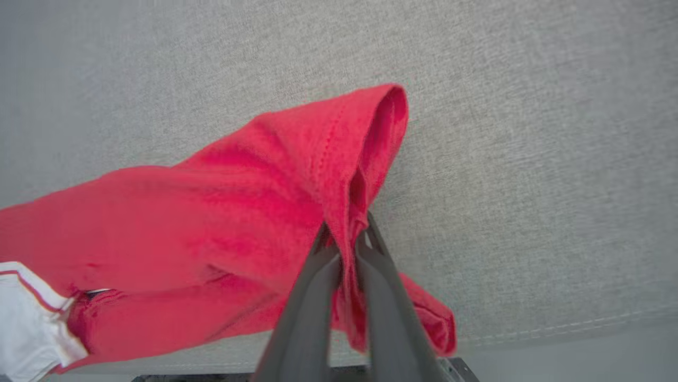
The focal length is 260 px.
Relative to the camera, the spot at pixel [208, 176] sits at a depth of 15.8 centimetres.
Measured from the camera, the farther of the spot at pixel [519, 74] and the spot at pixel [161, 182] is the spot at pixel [161, 182].
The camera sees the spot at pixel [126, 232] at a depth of 17.6 centimetres.
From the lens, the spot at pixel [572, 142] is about 12.8 centimetres away.
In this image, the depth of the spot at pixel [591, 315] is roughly 12.6 centimetres.
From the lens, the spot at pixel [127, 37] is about 20.8 centimetres away.
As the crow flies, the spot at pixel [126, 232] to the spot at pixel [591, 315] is 28.2 centimetres.
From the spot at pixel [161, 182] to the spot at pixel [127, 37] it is 14.2 centimetres.
